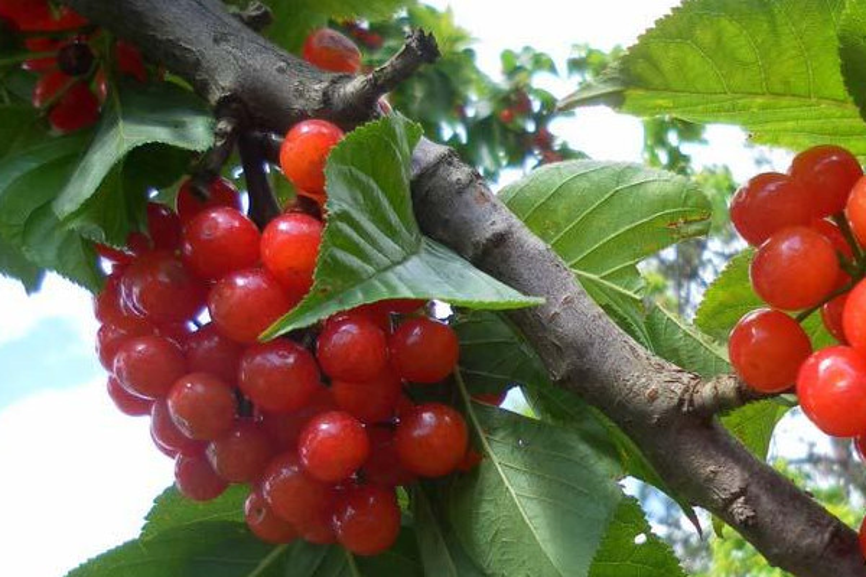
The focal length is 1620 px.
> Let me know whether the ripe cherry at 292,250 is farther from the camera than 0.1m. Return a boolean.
true
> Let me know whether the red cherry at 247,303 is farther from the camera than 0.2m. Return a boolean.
true
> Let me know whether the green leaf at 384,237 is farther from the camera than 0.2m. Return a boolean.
true
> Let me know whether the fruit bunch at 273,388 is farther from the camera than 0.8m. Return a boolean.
false
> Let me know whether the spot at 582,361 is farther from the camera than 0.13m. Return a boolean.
true
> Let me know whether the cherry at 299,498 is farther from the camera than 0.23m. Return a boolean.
true
